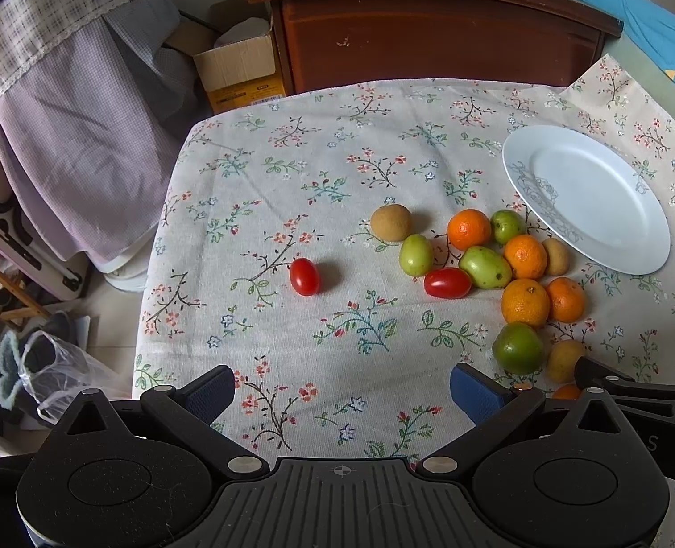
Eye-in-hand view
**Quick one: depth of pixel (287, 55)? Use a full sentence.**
Relative to the camera, pixel (287, 55) sits at a depth of 0.330 metres.

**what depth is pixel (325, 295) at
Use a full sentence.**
The scene depth at pixel (325, 295) is 0.222 metres.

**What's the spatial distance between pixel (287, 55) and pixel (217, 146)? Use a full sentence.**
In the real scene, pixel (287, 55) and pixel (217, 146) are separated by 0.138 metres, point to point.

